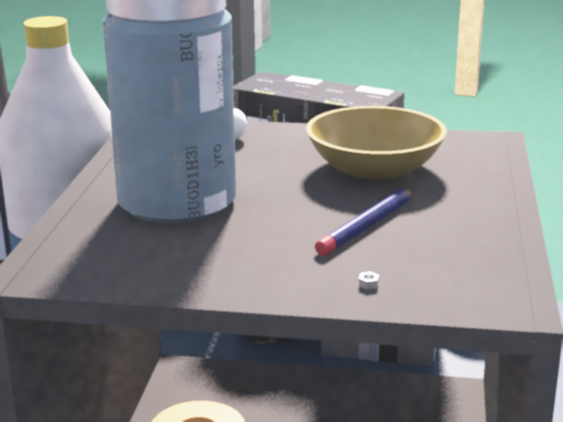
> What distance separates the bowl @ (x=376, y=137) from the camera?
Roughly 714 millimetres.
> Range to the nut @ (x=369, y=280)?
Roughly 532 millimetres.
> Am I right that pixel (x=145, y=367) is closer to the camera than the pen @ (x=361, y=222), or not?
No.
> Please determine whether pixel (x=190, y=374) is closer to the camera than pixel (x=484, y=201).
No.
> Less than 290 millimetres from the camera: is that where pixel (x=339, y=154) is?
No.
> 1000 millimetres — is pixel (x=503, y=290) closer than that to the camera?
Yes.
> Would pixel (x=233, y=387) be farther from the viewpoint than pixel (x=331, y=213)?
Yes.
